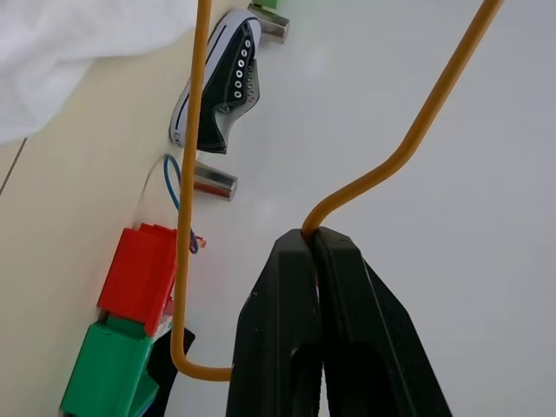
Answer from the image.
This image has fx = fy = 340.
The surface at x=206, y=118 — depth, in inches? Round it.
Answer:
18
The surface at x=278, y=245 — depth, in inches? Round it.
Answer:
3
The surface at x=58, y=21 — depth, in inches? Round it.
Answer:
8
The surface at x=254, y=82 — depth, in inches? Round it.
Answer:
21
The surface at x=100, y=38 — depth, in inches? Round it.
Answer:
10
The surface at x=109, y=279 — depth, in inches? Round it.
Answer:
16
